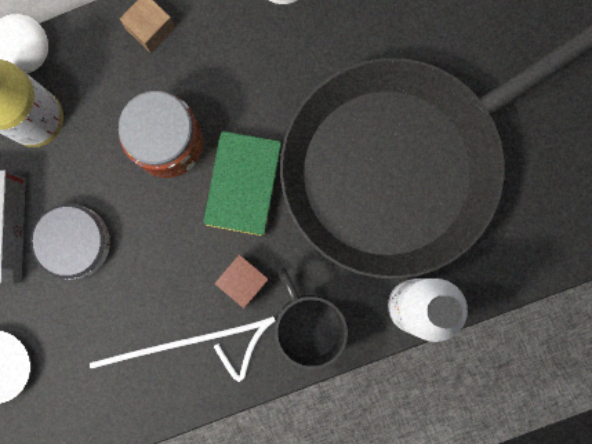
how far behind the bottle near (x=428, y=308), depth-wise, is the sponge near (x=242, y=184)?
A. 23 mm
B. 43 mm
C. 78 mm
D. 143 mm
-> D
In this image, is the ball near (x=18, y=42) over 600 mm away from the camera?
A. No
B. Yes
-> B
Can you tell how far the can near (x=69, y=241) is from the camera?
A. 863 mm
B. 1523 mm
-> A
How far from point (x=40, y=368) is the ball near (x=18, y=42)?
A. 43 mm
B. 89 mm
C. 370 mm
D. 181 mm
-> C
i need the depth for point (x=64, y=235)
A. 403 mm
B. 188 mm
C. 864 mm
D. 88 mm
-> C
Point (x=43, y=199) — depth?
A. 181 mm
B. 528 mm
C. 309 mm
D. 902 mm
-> D
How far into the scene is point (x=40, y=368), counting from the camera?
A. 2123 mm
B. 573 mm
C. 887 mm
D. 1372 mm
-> C
